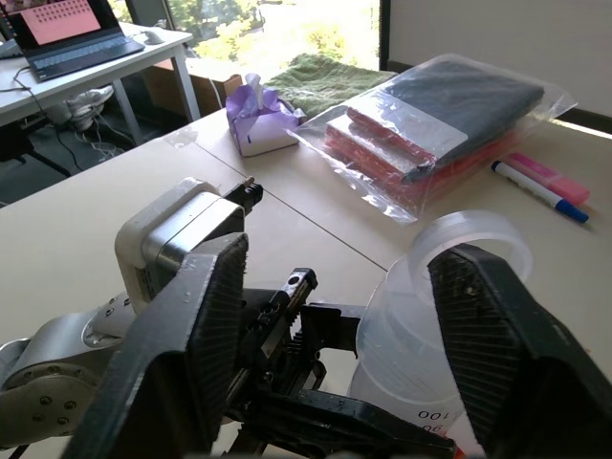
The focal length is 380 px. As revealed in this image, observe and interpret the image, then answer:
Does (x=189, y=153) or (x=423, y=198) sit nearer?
(x=423, y=198)

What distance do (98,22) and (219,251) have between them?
151.5 cm

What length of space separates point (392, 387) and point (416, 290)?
1.79 inches

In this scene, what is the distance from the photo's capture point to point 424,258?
103 mm

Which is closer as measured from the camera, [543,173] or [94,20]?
[543,173]

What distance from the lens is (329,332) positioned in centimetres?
17.8

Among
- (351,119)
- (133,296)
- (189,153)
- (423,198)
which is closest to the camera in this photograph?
(133,296)

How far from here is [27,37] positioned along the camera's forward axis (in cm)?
117.4

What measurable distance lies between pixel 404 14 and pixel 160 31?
90.4cm

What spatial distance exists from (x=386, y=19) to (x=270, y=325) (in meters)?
0.913

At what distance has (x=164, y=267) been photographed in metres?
0.124

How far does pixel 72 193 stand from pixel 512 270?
1.952 feet

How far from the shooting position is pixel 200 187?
0.469 ft

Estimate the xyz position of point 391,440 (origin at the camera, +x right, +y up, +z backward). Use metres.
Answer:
(0.029, -0.064, -0.111)

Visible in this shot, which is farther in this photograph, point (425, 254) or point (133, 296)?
point (133, 296)

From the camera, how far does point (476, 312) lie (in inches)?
2.91

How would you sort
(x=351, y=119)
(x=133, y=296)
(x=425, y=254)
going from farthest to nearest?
(x=351, y=119) > (x=133, y=296) > (x=425, y=254)

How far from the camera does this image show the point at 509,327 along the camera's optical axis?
6.4 centimetres

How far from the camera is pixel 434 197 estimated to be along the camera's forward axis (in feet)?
1.379

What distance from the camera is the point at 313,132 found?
528 mm

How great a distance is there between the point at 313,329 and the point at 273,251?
23.0cm

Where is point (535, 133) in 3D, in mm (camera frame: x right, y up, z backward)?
(322, 129, -495)

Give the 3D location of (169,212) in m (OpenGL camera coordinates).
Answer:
(-0.045, 0.006, -0.133)
